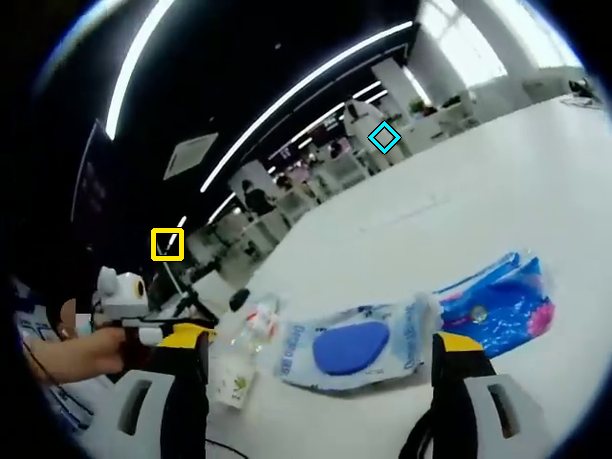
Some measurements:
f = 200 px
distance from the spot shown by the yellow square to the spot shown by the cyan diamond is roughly 525.9 cm
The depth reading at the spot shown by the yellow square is 416.6 cm.
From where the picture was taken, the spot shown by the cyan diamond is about 228.4 cm away.
